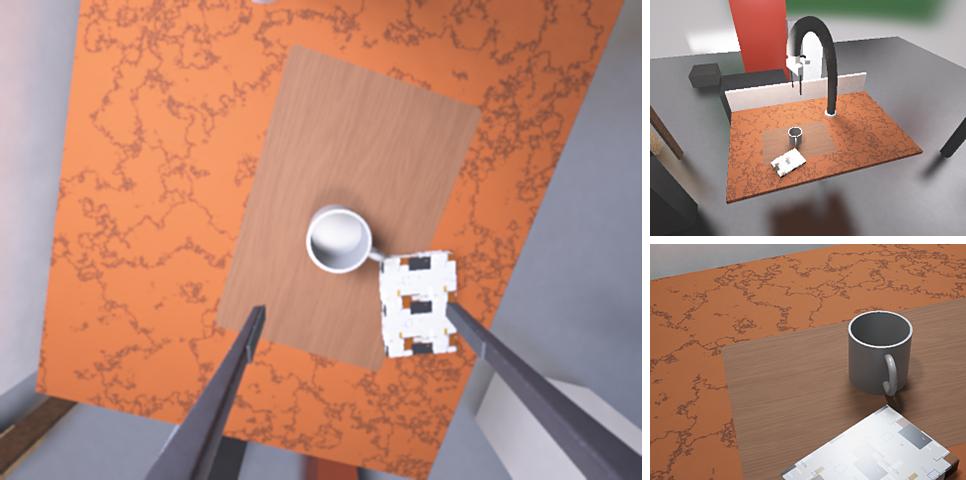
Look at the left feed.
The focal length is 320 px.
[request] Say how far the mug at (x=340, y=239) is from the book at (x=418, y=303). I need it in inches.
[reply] 6.5 in
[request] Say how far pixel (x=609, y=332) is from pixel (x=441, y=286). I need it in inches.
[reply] 65.1 in
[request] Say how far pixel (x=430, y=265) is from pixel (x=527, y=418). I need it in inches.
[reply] 50.8 in
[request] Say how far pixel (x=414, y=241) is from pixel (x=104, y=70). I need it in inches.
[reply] 21.3 in
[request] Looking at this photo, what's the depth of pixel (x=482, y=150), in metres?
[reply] 0.503 m
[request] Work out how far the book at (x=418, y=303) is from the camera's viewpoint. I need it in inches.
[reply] 20.9 in
